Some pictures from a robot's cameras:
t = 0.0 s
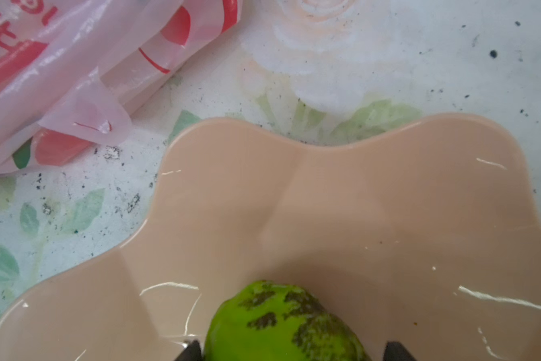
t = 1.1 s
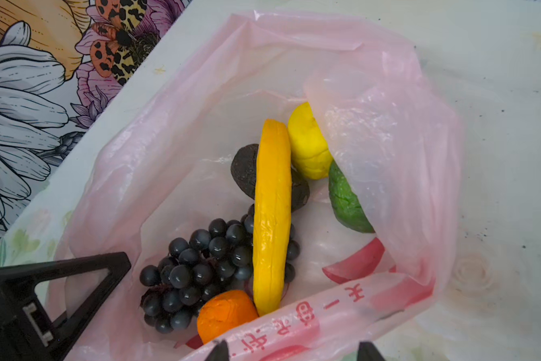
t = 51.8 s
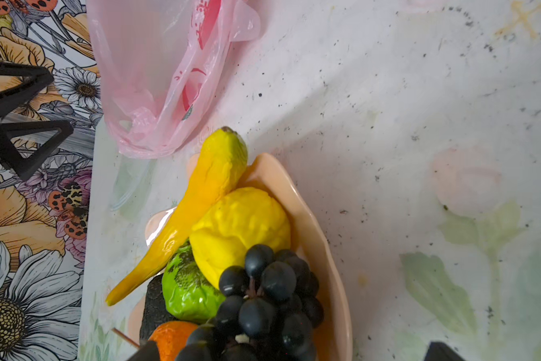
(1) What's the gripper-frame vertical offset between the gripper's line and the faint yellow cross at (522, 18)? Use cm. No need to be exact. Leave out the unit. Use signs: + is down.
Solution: -11
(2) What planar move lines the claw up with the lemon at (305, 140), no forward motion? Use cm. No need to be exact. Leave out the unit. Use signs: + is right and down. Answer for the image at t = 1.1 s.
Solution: [1, -2]
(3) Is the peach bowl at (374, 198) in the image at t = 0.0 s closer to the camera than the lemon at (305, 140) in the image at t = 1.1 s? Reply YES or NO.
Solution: YES
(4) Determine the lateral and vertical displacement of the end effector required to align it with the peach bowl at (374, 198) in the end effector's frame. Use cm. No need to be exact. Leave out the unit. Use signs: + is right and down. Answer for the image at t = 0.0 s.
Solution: [4, -4]
